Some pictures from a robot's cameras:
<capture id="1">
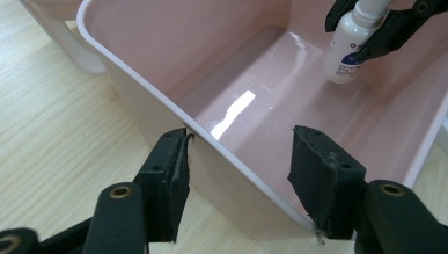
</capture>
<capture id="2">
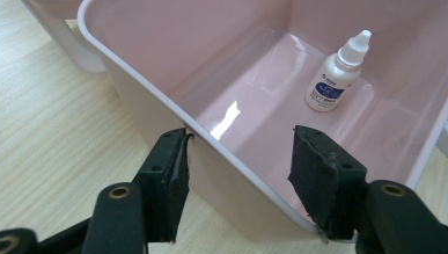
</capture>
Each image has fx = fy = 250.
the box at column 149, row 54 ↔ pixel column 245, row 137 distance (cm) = 10.7
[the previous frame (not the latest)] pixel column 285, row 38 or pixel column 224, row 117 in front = pixel column 224, row 117
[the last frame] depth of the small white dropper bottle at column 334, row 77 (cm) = 21.3
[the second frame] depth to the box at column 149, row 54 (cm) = 19.3
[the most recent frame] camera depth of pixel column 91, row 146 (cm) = 21.8
